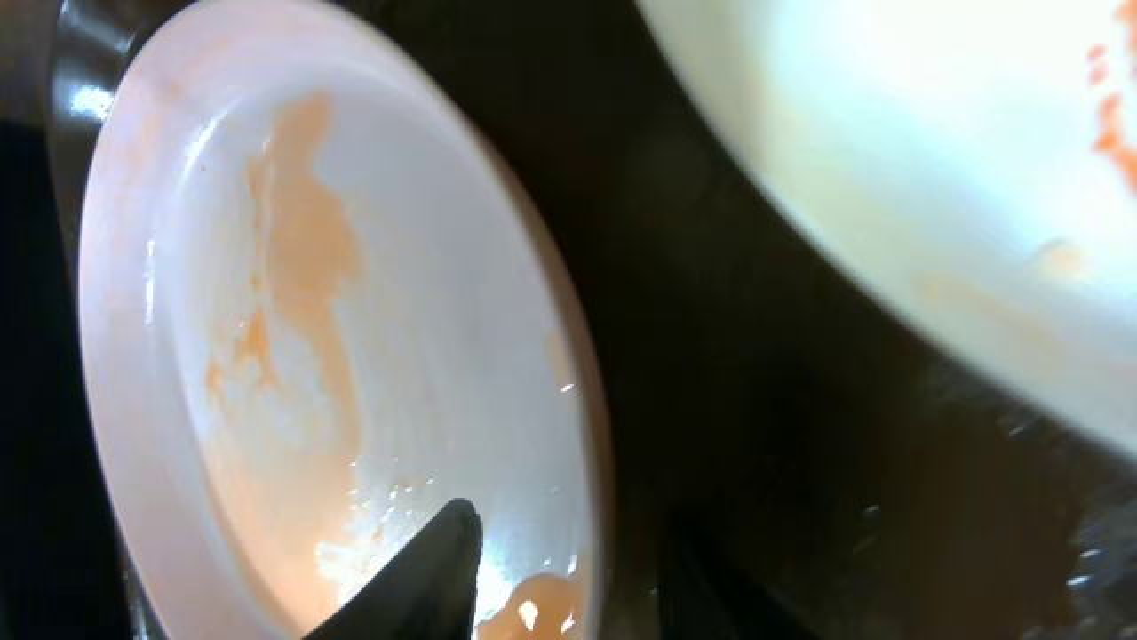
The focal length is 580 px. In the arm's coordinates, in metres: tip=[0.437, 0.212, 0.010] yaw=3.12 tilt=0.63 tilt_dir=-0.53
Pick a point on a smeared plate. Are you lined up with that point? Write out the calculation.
Smeared plate: at (320, 320)
Where the gripper would land if lowered vertically: (597, 502)
Offset right in the image ≈ -0.073 m
Offset up in the image ≈ 0.028 m
Image right, in the arm's axes = (cos(yaw), sin(yaw)) = (cos(3.12), sin(3.12)) = (-1.000, 0.022)
Image up, in the arm's axes = (-sin(yaw), cos(yaw)) = (-0.022, -1.000)
Move = offset right × image right + offset up × image up = -0.073 × (-1.000, 0.022) + 0.028 × (-0.022, -1.000) = (0.072, -0.030) m
Target = tip + move = (0.437, 0.212) + (0.072, -0.030) = (0.509, 0.182) m
Length of the move = √(0.072² + (-0.030)²) = 0.078 m
Lined up (within 0.02 m)? 0.078 ≥ 0.02, so no
